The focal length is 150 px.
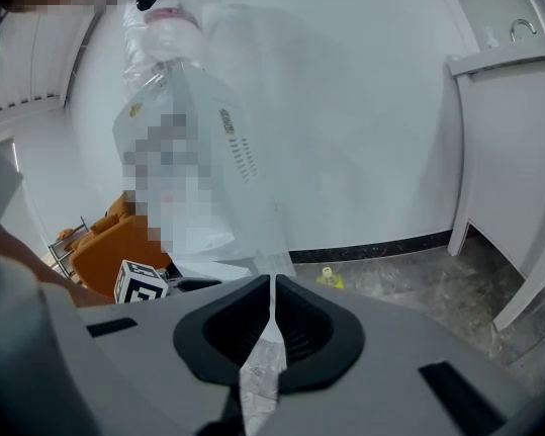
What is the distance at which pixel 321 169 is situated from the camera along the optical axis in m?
0.489

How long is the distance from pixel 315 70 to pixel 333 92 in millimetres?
89

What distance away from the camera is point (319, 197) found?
1.772 feet

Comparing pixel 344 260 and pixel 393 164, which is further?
pixel 344 260

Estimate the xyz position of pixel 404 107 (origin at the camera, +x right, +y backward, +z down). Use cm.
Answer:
(41.1, -30.5, -33.2)

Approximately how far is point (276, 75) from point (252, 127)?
0.196 metres

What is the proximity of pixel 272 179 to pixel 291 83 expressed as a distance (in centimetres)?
33.7

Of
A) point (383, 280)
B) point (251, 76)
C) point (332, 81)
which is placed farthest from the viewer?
point (383, 280)

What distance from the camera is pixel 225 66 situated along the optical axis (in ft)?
1.242

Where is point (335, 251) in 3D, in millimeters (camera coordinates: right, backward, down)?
(271, -630, 148)

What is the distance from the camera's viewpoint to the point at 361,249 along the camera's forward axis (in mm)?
593

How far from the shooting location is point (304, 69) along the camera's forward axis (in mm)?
338

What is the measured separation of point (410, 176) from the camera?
40.7 centimetres

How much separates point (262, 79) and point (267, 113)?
0.120 m

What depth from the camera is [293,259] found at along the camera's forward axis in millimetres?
708

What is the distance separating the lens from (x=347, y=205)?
0.526 metres

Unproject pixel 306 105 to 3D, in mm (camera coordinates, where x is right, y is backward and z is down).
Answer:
(107, -397, -350)

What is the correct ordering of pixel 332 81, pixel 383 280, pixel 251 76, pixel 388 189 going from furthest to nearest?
pixel 383 280, pixel 388 189, pixel 251 76, pixel 332 81

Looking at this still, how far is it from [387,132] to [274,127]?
37.3 cm

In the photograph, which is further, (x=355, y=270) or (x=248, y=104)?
(x=355, y=270)

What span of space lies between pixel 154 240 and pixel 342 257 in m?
0.990

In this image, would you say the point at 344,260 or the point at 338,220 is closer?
the point at 338,220

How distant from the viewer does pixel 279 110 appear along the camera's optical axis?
42.6 cm
